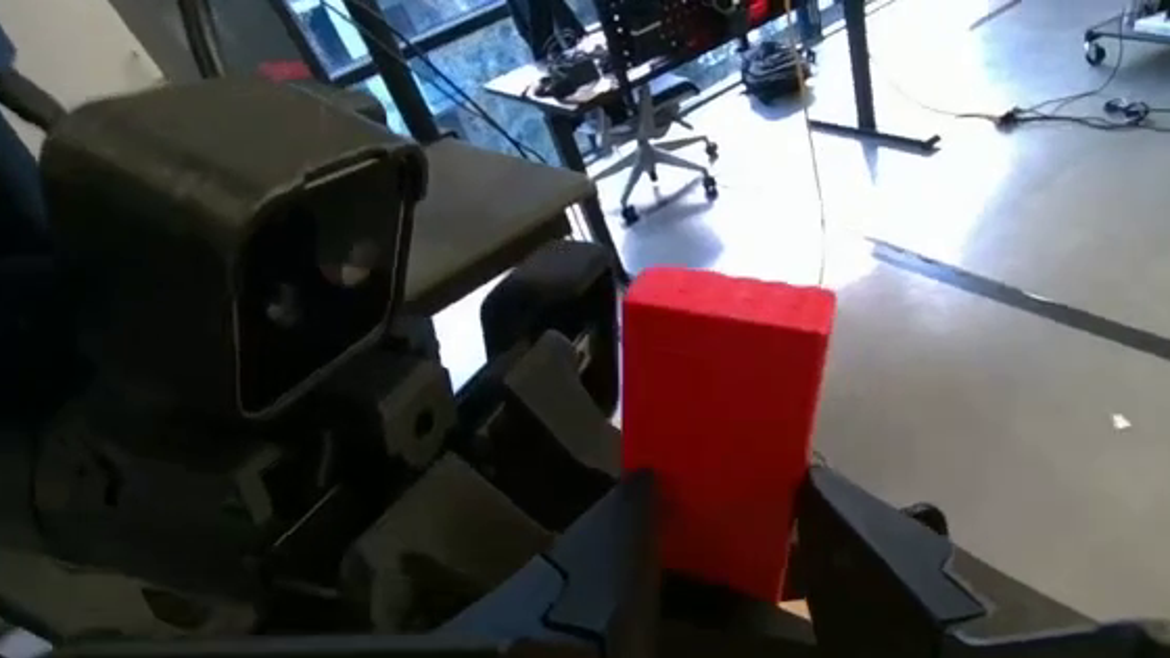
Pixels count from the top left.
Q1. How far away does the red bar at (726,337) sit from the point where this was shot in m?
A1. About 0.089 m.

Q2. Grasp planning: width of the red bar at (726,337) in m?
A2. About 0.027 m.

